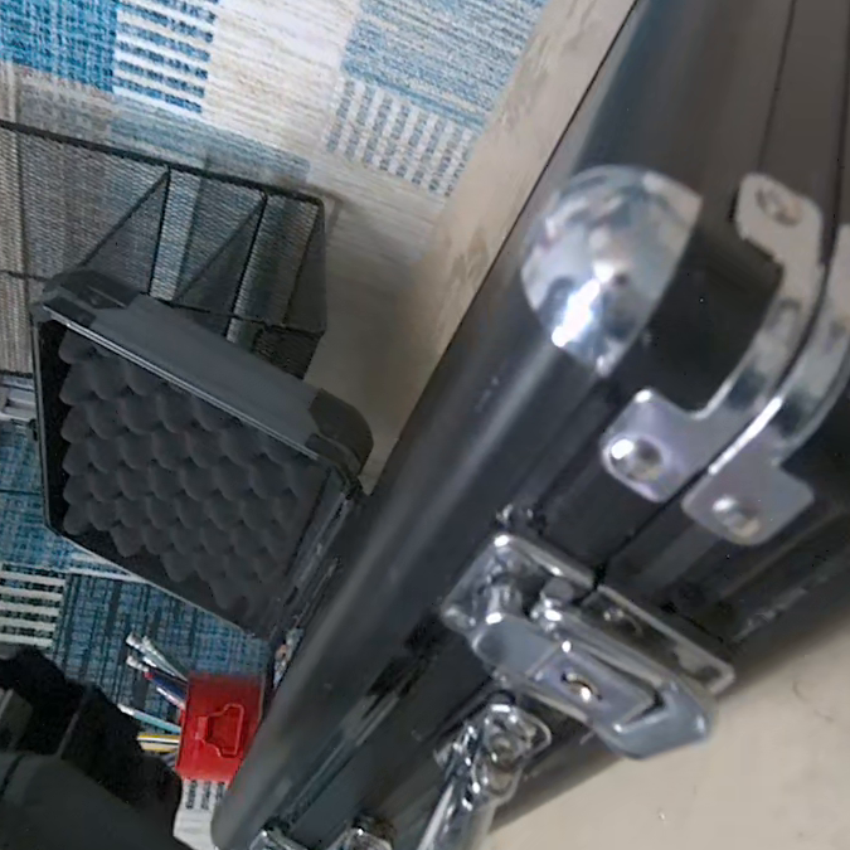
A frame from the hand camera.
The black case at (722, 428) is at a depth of 10 cm.
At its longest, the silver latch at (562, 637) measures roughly 5 cm.
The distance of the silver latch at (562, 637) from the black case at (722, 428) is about 5 cm.
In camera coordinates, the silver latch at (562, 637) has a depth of 14 cm.
